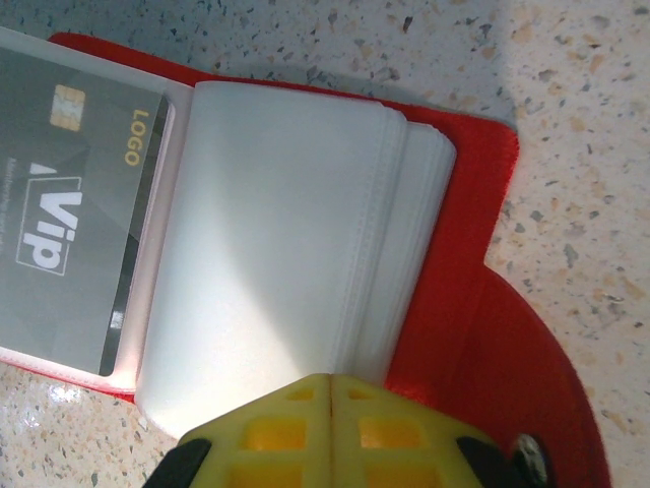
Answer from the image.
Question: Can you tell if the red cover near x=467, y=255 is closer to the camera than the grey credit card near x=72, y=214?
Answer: yes

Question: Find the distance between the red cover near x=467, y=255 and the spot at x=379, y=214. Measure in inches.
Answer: 0.8 inches

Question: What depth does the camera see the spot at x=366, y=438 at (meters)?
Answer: 0.072 meters

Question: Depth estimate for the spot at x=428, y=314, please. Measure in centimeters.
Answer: 8.8 centimeters

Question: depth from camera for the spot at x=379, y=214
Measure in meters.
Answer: 0.085 meters

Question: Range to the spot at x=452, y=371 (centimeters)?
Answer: 8.7 centimeters

